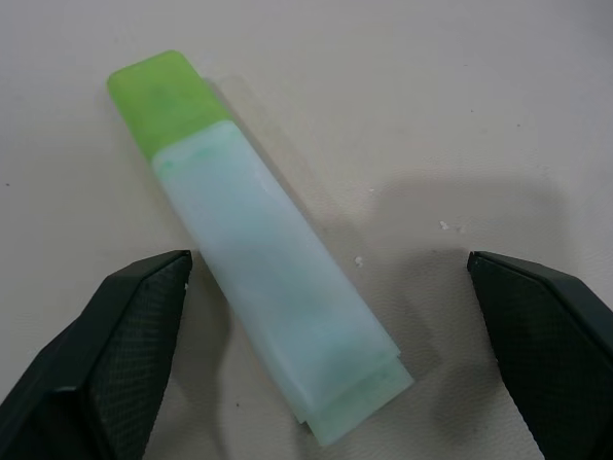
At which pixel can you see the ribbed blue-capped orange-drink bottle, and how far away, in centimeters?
No ribbed blue-capped orange-drink bottle visible
